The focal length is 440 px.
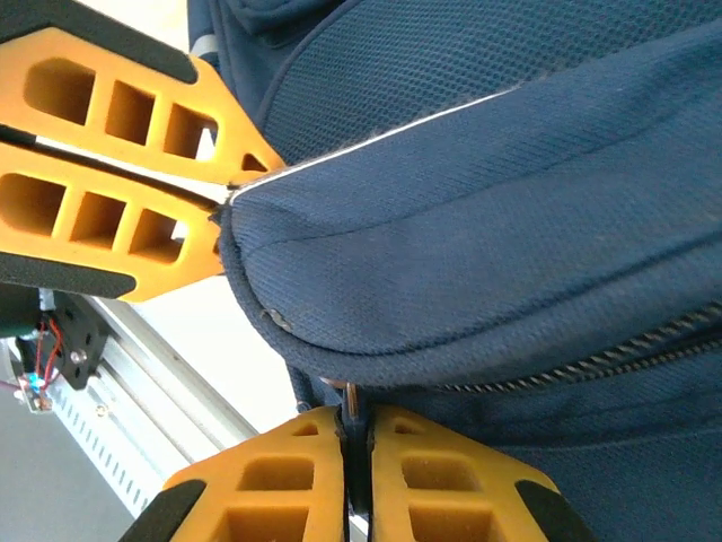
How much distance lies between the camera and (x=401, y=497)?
6.0cm

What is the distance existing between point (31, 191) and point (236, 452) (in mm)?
57

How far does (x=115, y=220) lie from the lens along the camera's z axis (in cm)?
9.0

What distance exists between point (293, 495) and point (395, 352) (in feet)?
0.080

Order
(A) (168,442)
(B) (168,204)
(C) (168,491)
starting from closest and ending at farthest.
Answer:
(C) (168,491) < (B) (168,204) < (A) (168,442)

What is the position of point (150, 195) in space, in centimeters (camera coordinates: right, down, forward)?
(-3.9, -1.4, 8.1)

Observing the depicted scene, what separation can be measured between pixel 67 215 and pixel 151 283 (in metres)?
0.019

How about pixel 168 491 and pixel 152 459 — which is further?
pixel 152 459

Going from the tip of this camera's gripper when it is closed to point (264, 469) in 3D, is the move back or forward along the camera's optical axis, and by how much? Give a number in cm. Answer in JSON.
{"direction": "back", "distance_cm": 2.3}

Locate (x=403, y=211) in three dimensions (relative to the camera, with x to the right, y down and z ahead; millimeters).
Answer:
(8, -11, 83)

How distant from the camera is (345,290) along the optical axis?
0.076m

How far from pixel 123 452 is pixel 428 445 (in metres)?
0.379

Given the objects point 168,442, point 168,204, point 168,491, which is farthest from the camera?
point 168,442

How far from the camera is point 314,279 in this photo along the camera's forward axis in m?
0.079

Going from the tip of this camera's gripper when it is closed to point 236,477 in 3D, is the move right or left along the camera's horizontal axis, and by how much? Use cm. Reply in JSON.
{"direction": "left", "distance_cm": 2.0}

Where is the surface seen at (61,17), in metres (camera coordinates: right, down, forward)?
(-0.053, -0.044, 0.076)

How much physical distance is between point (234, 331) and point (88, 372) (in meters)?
0.168

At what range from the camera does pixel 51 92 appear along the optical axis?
7.7 centimetres

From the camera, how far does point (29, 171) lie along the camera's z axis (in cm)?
7.2

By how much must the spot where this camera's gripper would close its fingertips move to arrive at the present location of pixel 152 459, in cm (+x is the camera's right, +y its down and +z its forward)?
(-16.7, 11.4, 25.2)

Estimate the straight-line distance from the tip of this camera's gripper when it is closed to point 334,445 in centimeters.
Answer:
2.2

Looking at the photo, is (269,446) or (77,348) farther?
(77,348)

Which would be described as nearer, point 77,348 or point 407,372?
point 407,372

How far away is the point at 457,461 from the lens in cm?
7.1

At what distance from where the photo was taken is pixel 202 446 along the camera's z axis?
12.64 inches

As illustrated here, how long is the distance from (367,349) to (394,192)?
3.2 centimetres

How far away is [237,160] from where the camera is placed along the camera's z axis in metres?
0.094
